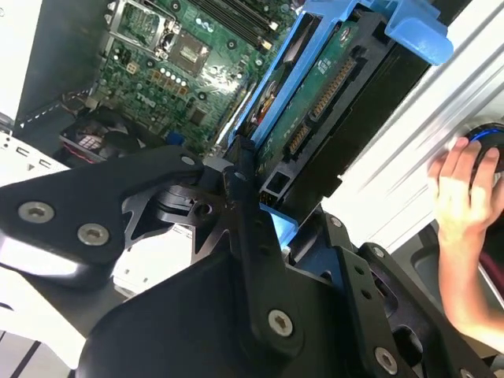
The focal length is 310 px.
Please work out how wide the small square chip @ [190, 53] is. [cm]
roughly 4.0cm
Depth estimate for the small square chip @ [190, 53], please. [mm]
roughly 378mm
